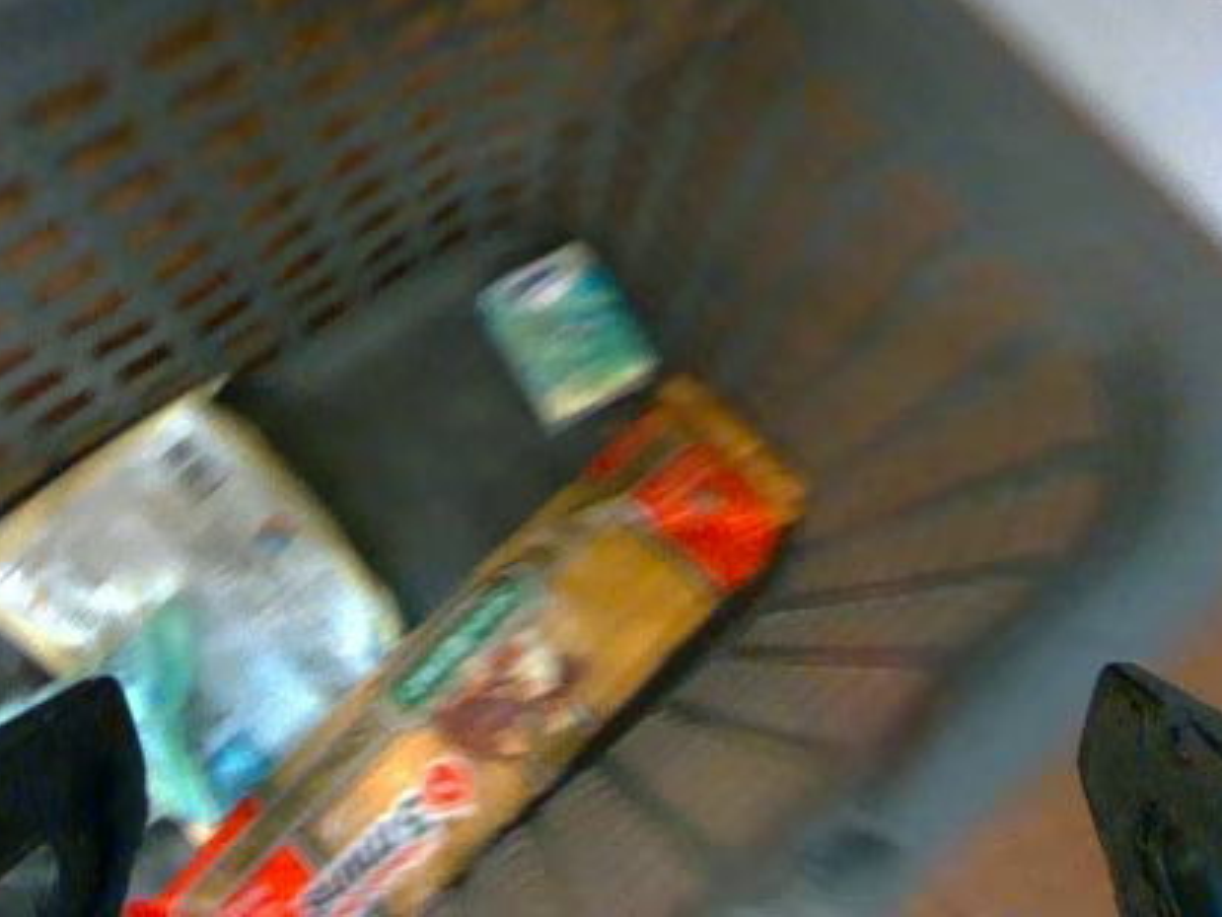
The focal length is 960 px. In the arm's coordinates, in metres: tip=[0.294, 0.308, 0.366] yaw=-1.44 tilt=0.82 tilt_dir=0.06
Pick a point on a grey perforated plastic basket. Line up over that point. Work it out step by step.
Grey perforated plastic basket: pixel (329, 75)
Where the gripper would land: (551, 742)
Gap right in the picture ~ -0.085 m
Gap up in the picture ~ 0.210 m
Picture right, in the arm's axes = (cos(yaw), sin(yaw)) = (cos(-1.44), sin(-1.44)) = (0.130, -0.991)
Picture up, in the arm's axes = (-sin(yaw), cos(yaw)) = (0.991, 0.130)
Move = gap right * picture right + gap up * picture up = -0.085 * (0.130, -0.991) + 0.210 * (0.991, 0.130) = (0.197, 0.112) m
Target = tip + move = (0.294, 0.308) + (0.197, 0.112) = (0.491, 0.420) m
Distance to move = sqrt(0.197**2 + 0.112**2) = 0.227 m
Lined up to begin with (within 0.02 m)? 0.227 >= 0.02, so no
